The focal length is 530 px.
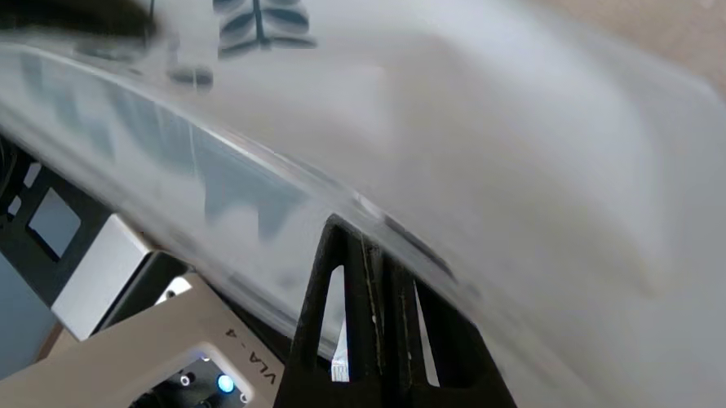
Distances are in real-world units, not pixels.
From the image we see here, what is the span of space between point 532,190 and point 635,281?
0.047 meters

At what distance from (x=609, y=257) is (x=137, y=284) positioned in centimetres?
41.4

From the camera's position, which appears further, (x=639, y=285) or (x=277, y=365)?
(x=277, y=365)

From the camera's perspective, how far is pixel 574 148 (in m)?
0.183

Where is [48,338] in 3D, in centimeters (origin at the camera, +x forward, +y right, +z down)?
(134.0, -85.3, 36.2)

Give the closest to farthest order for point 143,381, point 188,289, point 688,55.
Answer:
point 688,55, point 143,381, point 188,289

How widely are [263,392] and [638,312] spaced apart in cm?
30.9

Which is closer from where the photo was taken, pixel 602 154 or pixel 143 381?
pixel 602 154

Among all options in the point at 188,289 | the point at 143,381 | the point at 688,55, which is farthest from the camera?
the point at 188,289

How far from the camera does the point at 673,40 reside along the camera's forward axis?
0.179m

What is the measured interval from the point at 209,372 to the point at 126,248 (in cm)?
14.1

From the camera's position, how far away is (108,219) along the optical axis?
468mm

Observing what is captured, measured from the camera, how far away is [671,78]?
180 mm

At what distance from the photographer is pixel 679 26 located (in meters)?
0.178

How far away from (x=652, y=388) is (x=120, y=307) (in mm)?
442

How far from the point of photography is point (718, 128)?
0.177 m

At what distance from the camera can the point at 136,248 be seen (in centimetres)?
46.5

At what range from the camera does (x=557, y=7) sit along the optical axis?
7.40 inches

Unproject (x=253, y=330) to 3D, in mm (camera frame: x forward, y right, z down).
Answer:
(461, -99, 113)

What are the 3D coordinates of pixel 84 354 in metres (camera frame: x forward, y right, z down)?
(0.320, -0.180, 0.097)

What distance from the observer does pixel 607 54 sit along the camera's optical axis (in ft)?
0.600

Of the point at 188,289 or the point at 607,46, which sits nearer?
the point at 607,46

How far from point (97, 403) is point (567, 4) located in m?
0.317
